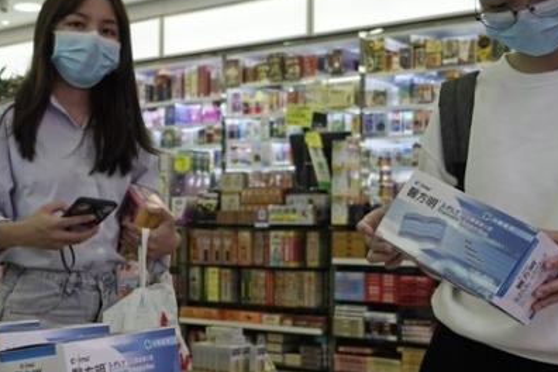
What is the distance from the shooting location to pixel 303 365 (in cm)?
598

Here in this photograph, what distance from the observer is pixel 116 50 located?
1861mm

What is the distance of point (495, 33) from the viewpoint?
1.47 meters

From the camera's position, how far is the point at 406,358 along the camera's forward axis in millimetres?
5751

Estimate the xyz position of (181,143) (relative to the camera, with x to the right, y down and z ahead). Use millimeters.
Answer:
(-1030, -453, 9824)

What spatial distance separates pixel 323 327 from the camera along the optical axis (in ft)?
19.3

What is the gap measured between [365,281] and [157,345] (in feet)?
15.3

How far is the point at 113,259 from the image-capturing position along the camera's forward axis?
1.81m

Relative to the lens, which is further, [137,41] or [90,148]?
[137,41]

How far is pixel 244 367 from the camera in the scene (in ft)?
10.3

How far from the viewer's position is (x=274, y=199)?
6.11 metres

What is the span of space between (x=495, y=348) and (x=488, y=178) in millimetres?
260

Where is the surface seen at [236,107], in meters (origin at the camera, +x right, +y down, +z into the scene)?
(-0.44, -0.77, 9.38)

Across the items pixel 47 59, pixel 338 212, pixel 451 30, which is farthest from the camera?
pixel 451 30

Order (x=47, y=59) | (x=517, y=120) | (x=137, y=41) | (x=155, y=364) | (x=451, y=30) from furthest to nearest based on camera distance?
(x=137, y=41)
(x=451, y=30)
(x=47, y=59)
(x=517, y=120)
(x=155, y=364)

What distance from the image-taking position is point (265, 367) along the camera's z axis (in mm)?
3513

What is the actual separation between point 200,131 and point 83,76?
25.8ft

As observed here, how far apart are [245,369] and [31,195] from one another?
150 centimetres

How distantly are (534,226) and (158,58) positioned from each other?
888 centimetres

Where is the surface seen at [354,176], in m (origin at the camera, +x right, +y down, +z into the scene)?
(0.44, -0.05, 5.73)

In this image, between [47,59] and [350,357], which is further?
[350,357]

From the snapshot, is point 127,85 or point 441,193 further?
point 127,85

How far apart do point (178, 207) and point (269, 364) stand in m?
2.26
